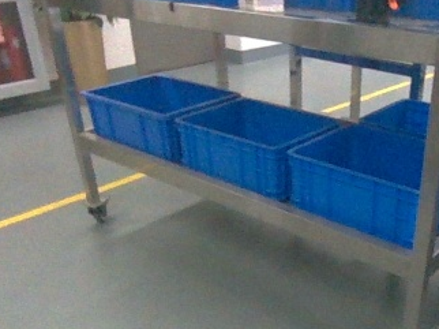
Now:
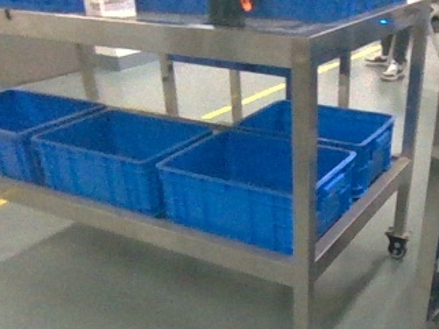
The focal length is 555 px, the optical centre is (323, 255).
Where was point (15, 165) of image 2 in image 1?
[158, 144]
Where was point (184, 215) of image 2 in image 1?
[308, 200]
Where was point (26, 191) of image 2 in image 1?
[165, 168]
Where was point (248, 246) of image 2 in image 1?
[367, 236]
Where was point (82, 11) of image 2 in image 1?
[236, 5]
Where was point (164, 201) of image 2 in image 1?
[290, 186]
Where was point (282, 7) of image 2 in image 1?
[426, 7]
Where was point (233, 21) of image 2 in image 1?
[378, 18]
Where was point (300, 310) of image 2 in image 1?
[412, 303]
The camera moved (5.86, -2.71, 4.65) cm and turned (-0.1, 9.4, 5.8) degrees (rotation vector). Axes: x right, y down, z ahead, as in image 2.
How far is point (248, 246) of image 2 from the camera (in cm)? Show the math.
Match in image 1: (367, 236)
Lens distortion: small
With the camera's turn undone = (367, 236) rotated by (0.1, -9.4, -5.8) degrees = (274, 235)
Shift in x = 274 - 248 = 26 px
Pixels from centre = 274 - 323 = -49 px
Depth = (focal length × move right - pixels from centre × move ahead) / shift = (555 × 5.86 - (-49) × 4.65) / 26 = (3252.3 - (-227.85)) / 26 = 3480.15 / 26 = 133.9 cm
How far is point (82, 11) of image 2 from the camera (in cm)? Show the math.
Match in image 1: (236, 5)
Lens distortion: small
With the camera's turn undone = (236, 5) rotated by (0.1, -9.4, -5.8) degrees = (113, 8)
Shift in x = 113 - 82 = 31 px
Pixels from centre = 113 - 323 = -210 px
Depth = (focal length × move right - pixels from centre × move ahead) / shift = (555 × 5.86 - (-210) × 4.65) / 31 = (3252.3 - (-976.5)) / 31 = 4228.8 / 31 = 136.4 cm
